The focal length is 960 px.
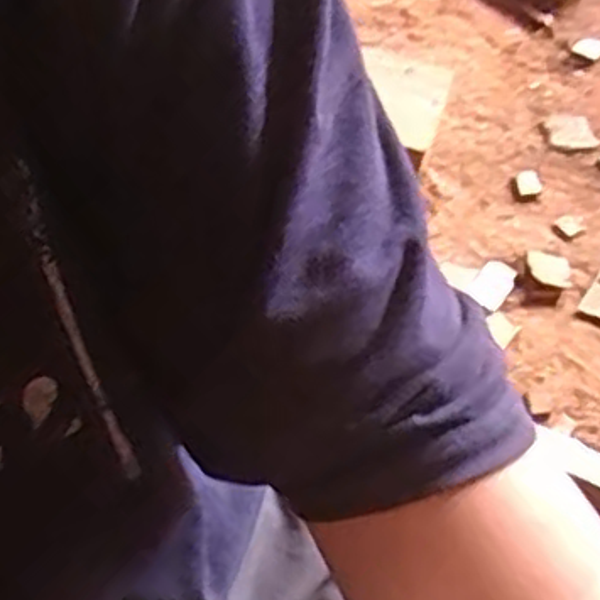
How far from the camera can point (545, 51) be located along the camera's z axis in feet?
3.338

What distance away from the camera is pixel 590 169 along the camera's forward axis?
0.919m

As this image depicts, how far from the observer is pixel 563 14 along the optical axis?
102.8cm

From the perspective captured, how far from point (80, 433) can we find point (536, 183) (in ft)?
2.224

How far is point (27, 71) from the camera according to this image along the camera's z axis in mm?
292

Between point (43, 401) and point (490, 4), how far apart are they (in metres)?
0.877

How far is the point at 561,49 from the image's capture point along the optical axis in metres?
1.016

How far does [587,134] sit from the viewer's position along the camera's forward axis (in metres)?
0.947

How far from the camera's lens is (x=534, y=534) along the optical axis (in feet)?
0.922

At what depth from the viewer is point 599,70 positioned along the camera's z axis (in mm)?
985

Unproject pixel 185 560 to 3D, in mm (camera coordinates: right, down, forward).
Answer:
(-49, 111, 406)

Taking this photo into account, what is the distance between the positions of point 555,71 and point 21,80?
2.657 ft

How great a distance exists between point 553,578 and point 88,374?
15.5 centimetres

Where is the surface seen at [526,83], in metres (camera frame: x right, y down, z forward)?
(0.228, -0.219, 0.996)

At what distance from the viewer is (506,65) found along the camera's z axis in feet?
3.348

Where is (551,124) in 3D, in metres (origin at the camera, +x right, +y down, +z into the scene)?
(0.245, -0.172, 0.961)

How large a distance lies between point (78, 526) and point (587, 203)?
0.678 meters
